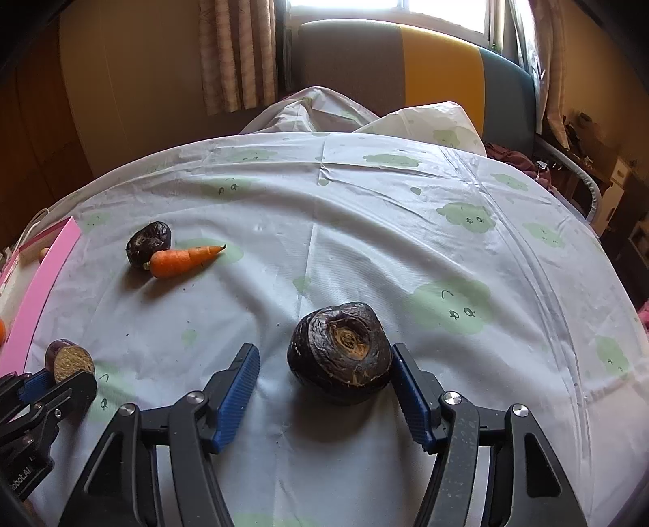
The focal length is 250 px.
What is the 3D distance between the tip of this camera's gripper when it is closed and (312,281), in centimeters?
4.6

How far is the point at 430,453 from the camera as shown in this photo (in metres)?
0.059

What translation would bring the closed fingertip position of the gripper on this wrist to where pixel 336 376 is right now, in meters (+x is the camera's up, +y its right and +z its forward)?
(0.001, 0.004, -0.040)

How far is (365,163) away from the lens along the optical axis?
264mm

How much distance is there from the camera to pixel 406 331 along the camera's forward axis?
0.423ft

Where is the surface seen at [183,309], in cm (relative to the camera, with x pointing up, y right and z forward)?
(-1.7, -8.9, 14.2)

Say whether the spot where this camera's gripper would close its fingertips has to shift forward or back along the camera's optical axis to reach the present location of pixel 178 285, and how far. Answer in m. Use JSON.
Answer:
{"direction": "forward", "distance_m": 0.026}

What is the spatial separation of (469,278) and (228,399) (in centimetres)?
16.1

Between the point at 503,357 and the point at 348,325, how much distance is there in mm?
98

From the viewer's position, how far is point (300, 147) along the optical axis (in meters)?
0.302

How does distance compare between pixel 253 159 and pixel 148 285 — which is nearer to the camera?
pixel 148 285

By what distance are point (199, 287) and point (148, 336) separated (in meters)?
0.049

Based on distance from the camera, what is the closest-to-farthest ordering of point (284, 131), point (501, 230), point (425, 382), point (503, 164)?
point (425, 382) < point (501, 230) < point (503, 164) < point (284, 131)

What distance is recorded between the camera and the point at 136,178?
10.89 inches

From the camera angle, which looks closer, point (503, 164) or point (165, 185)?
point (165, 185)

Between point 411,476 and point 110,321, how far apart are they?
0.210 metres

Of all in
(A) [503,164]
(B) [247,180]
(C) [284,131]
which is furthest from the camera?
(C) [284,131]

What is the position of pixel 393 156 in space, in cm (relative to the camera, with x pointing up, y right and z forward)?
(16.2, 9.1, 28.1)

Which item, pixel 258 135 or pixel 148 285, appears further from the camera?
pixel 258 135

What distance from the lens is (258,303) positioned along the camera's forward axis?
143 millimetres

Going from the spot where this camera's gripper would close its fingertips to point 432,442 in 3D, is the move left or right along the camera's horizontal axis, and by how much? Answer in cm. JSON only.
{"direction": "right", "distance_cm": 3.2}

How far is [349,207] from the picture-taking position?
0.655 ft

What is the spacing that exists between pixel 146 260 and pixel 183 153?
0.840 feet

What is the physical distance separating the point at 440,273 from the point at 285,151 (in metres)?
0.253

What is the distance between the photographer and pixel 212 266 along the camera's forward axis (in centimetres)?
16.5

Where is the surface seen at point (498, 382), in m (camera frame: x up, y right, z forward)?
(-0.055, 0.096, 0.104)

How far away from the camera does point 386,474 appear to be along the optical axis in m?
0.081
